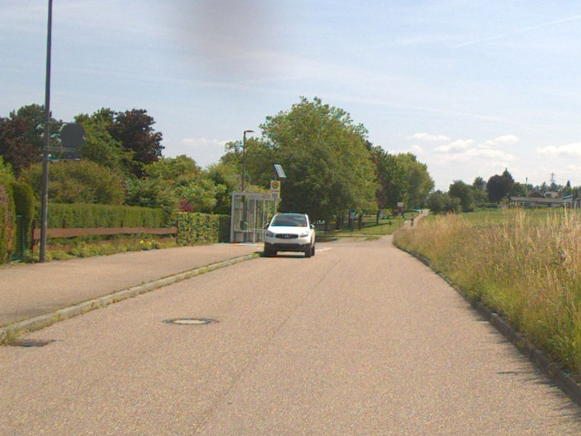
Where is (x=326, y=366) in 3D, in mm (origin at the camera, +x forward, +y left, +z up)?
(9909, -368, -1427)

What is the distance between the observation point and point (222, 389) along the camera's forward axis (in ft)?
28.6

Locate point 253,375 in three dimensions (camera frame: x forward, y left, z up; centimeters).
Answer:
(945, 34, -143)

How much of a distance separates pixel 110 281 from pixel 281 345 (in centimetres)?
890

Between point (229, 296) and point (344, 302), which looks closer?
point (344, 302)

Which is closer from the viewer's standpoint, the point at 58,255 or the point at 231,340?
the point at 231,340

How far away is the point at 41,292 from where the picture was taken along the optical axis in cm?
1690

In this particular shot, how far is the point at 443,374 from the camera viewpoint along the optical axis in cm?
942

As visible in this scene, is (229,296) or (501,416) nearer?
(501,416)

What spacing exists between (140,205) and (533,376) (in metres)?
30.2

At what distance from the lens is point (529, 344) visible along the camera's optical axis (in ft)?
35.6

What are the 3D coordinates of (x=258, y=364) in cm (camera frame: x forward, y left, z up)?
(1016, 32, -143)

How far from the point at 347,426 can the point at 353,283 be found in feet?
49.4

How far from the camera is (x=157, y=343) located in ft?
38.9

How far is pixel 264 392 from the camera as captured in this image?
851 cm

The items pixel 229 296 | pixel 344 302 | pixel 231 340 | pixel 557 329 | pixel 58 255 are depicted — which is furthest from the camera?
pixel 58 255

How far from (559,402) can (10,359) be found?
567cm

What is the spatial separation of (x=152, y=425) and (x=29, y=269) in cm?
1536

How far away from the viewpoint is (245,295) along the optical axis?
61.3ft

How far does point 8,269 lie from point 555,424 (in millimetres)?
16255

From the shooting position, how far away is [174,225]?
3997 centimetres

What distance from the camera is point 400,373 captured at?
9.61 m

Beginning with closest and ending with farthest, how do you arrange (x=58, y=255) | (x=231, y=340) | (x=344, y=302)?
1. (x=231, y=340)
2. (x=344, y=302)
3. (x=58, y=255)
